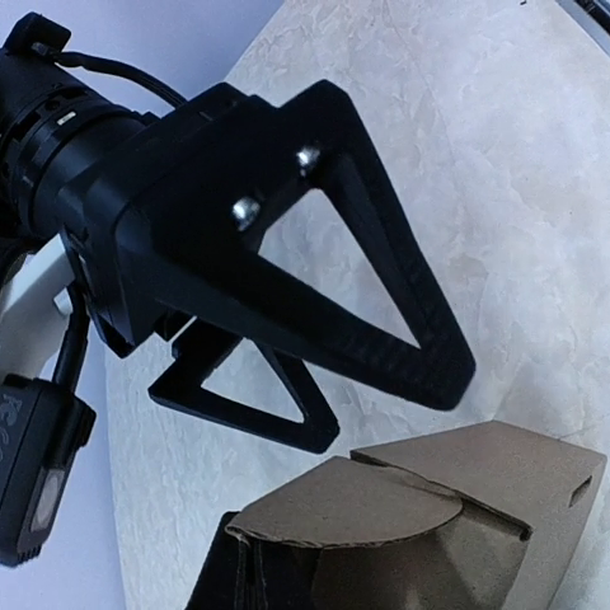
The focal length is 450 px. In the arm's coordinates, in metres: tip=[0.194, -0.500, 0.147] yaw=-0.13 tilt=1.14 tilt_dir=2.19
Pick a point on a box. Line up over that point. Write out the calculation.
Box: pixel (465, 517)
Going straight down, the gripper lands at: (510, 459)
Offset right in the image ≈ 0.026 m (as if seen from straight overhead; perspective puts the point's pixel left of the landing spot)
Offset up in the image ≈ -0.005 m
Image right, in the arm's axes = (cos(yaw), sin(yaw)) = (cos(-0.13), sin(-0.13)) = (0.992, -0.130)
Image up, in the arm's axes = (-sin(yaw), cos(yaw)) = (0.130, 0.992)
Move = offset right × image right + offset up × image up = 0.026 × (0.992, -0.130) + (-0.005) × (0.130, 0.992) = (0.025, -0.008) m
New position = tip + move = (0.194, -0.500) + (0.025, -0.008) = (0.219, -0.508) m
Length of the move = √(0.025² + (-0.008)²) = 0.026 m
Lined up already (within 0.02 m)? 0.026 ≥ 0.02, so no
